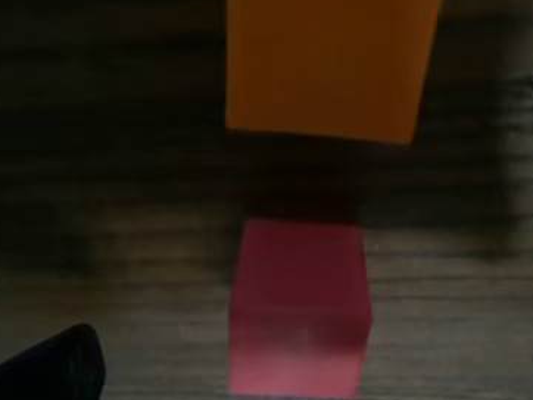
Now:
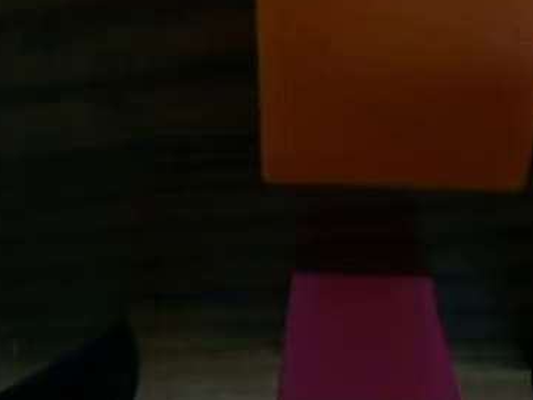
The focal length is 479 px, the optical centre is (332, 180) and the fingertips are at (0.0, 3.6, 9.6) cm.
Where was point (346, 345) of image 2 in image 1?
[286, 269]
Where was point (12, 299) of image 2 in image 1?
out of view
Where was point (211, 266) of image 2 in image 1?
[176, 210]
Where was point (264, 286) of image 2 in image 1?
[220, 230]
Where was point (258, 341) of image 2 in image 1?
[214, 278]
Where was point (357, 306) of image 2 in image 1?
[297, 243]
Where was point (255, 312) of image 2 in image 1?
[212, 252]
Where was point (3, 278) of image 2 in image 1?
out of view
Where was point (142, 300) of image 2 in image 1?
[115, 239]
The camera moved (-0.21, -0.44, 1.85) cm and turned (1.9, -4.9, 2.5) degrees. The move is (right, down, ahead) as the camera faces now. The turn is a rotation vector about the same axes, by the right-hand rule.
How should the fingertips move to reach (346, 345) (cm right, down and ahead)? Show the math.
Match in image 1: (286, 269)
Lens distortion: small
Without the rotation = (286, 269) rotated by (-1.9, 4.9, -2.5) degrees = (331, 286)
Parallax in y = 286 - 345 = -59 px
Pixels from centre = 286 - 180 = 106 px
Depth = (focal length * move down - pixels from centre * move ahead) / parallax = (479 * (-0.44) - 106 * 1.85) / (-59) = (-210.76 - 196.1) / (-59) = -406.86 / (-59) = 6.9 cm
Right of the camera = (x - centre x) * depth / focal length = (346 - 332) * 6.9 / 479 = 0.2 cm
Down from the camera = (y - centre y) * depth / focal length = (345 - 180) * 6.9 / 479 = 2.4 cm
Offset = (right, down, depth) - fingertips = (0.2, 2.4, 6.9) - (0.0, 3.6, 9.6) = (0.2, -1.2, -2.7) cm
If I closed now, would that point be between the fingertips? no
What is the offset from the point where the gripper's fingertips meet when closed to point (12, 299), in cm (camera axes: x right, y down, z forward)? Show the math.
Match in image 1: out of view, so can't triangulate
Depth ≈ 9.0 cm
Right of the camera = (x - centre x) * depth / focal length = (12 - 332) * 9.0 / 479 = -6.0 cm
Down from the camera = (y - centre y) * depth / focal length = (299 - 180) * 9.0 / 479 = 2.2 cm
Offset = (right, down, depth) - fingertips = (-6.0, 2.2, 9.0) - (0.0, 3.6, 9.6) = (-6.0, -1.4, -0.6) cm
If I closed now, would that point be between the fingertips? no
